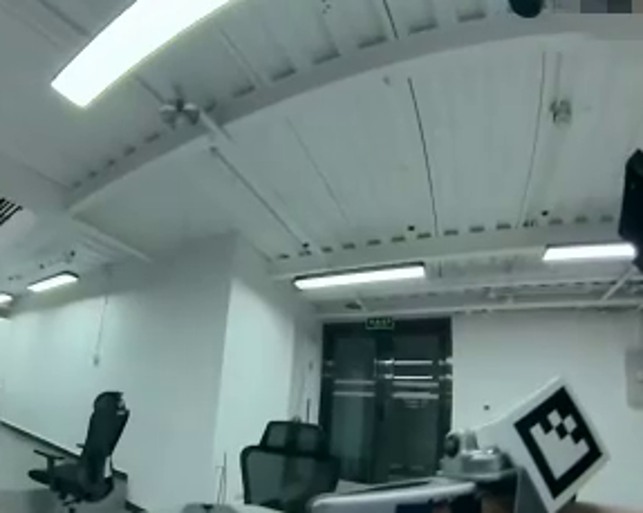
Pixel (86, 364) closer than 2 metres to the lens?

nope

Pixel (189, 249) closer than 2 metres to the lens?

nope

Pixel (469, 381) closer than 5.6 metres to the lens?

yep

